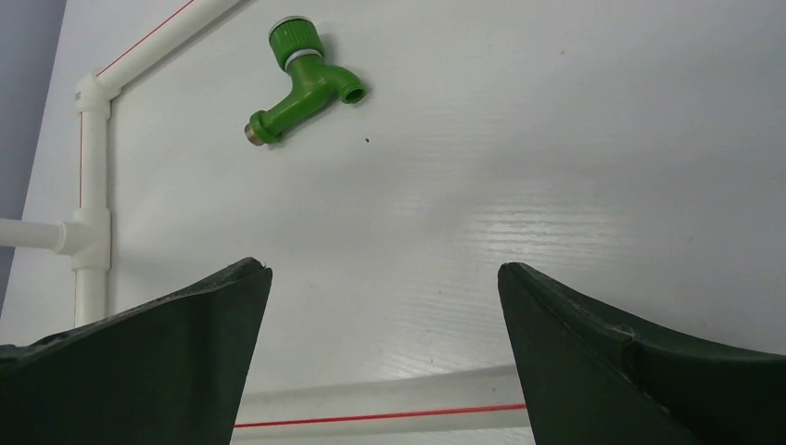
[request] Trimming the image from the top edge downward, which of the green tap seen at (323,81) or the white pipe seen at (23,234) stays visible longer?
[reply] the white pipe
[request] Suppose a bug flipped the camera feed horizontally. Would the white pipe seen at (23,234) then show up to the right or left of the green tap seen at (323,81)?
[reply] right
[request] Which side of the white pipe seen at (23,234) do I nudge, right or left, so it ends up closer to the middle of the image?
[reply] left
[request] A gripper heading camera-right to come level with the green tap seen at (323,81) halts here. Which error is this, stopped short or overshot?
[reply] overshot
